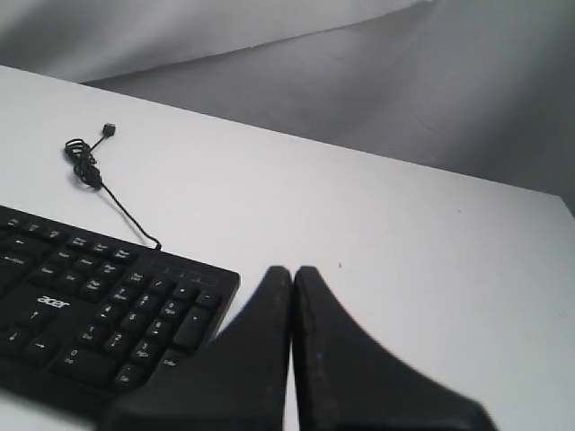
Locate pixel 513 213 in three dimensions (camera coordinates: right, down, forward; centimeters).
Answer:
(30.6, 2.1, 60.2)

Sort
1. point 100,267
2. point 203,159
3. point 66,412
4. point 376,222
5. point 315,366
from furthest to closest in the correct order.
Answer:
point 203,159
point 376,222
point 100,267
point 66,412
point 315,366

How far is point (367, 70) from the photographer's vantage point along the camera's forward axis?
861 mm

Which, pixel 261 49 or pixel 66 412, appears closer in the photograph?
pixel 66 412

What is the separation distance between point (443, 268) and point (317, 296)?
0.41 metres

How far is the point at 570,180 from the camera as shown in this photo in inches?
34.44

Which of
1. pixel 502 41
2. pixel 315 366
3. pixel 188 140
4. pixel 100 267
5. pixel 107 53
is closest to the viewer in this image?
pixel 315 366

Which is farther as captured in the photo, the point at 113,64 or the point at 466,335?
the point at 113,64

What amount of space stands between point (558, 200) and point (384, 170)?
260 millimetres

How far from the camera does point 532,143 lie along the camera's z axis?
0.86m

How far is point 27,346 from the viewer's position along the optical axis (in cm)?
28.5

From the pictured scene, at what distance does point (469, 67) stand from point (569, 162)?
0.892 ft

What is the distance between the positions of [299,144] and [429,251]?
274 millimetres

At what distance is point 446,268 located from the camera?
469mm

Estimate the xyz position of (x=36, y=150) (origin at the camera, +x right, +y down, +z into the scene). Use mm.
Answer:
(-302, -57, 539)

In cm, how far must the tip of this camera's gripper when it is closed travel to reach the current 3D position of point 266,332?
4.1

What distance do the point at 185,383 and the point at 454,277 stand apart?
1.455 feet

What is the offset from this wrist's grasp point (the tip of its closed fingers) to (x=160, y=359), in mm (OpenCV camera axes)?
(-85, 73, 173)

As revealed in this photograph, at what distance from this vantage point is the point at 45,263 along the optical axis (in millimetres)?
347

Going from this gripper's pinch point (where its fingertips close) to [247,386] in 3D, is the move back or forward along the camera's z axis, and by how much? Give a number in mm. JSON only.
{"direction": "back", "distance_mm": 60}

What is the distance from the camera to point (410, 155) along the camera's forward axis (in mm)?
929

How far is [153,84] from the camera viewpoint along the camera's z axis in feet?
3.17

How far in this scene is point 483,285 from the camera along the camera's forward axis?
1.499 ft

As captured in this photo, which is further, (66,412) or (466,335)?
(466,335)

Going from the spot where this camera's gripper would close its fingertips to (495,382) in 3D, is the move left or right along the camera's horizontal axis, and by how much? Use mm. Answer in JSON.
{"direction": "right", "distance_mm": 163}

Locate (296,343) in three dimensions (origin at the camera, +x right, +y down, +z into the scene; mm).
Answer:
(2, 32, 98)

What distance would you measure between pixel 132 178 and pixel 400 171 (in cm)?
37.4
